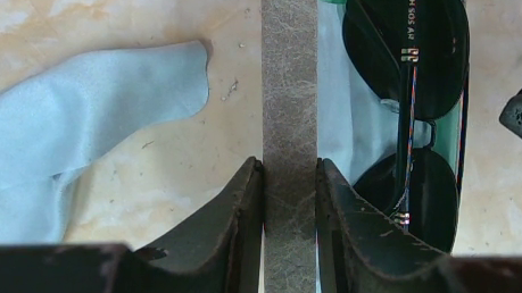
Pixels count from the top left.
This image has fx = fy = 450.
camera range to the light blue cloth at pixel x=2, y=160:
187mm.
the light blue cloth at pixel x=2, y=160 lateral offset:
Left: 123mm.
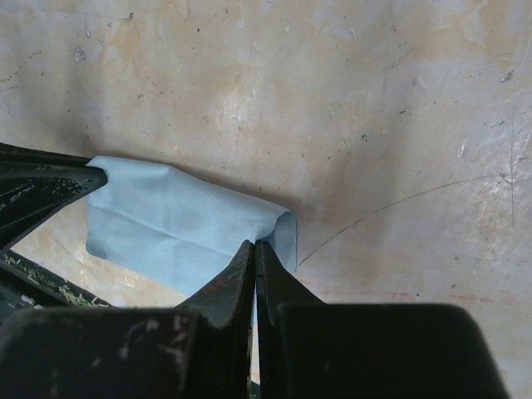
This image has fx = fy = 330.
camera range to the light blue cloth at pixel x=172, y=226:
180mm.
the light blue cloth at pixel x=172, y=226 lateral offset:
Left: 48mm.
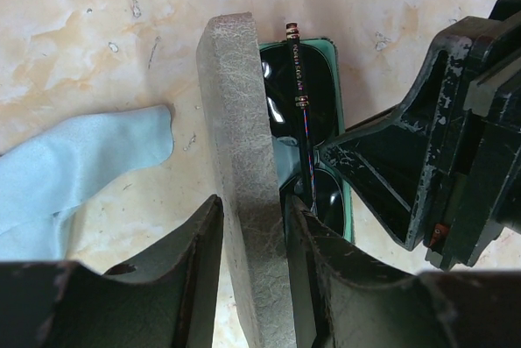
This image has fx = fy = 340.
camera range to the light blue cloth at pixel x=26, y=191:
181mm.
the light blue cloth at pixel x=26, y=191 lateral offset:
Left: 122mm.
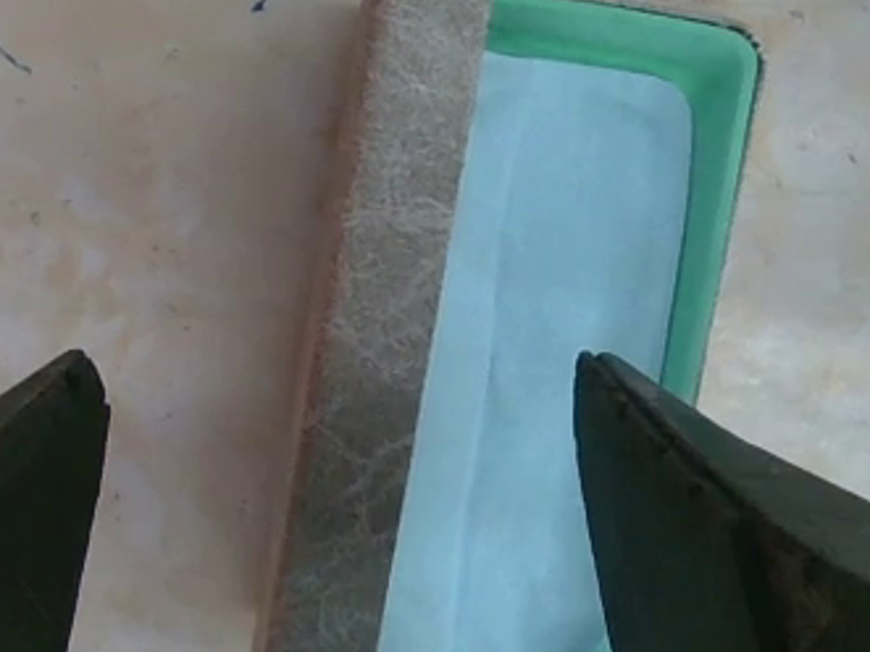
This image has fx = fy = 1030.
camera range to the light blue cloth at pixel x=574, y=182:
224mm.
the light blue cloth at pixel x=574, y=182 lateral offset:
Right: 51mm.
